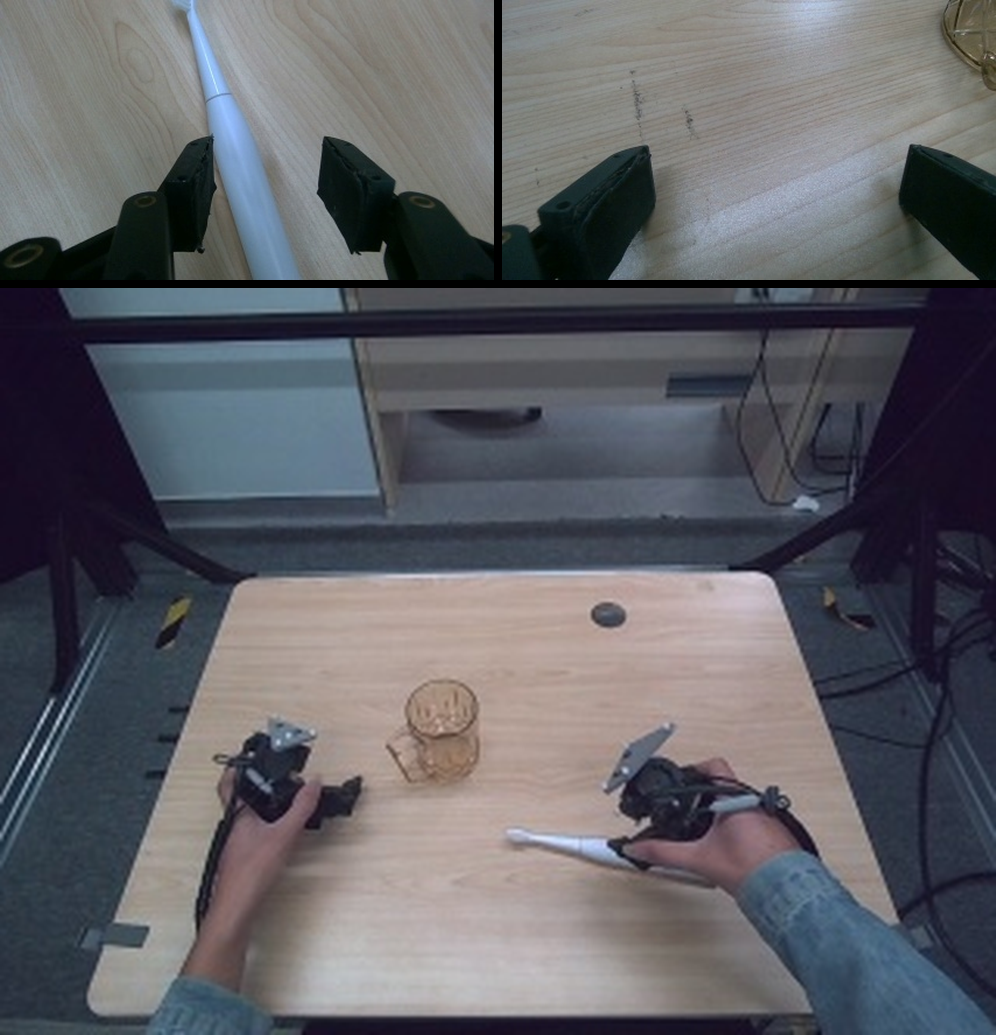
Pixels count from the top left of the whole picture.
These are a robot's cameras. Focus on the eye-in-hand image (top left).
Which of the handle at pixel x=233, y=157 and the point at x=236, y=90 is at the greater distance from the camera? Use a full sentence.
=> As for the handle at pixel x=233, y=157 and the point at x=236, y=90, the farther away is the point at x=236, y=90.
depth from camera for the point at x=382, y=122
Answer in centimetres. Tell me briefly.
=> The depth of the point at x=382, y=122 is 16.8cm.
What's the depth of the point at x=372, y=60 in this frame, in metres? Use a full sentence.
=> The estimated depth of the point at x=372, y=60 from the camera is 0.172m.
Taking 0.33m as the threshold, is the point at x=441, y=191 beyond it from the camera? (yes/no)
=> No
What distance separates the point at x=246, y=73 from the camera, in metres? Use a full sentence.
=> The distance between the lens and the point at x=246, y=73 is 0.164m.
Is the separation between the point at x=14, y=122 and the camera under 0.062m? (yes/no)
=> No
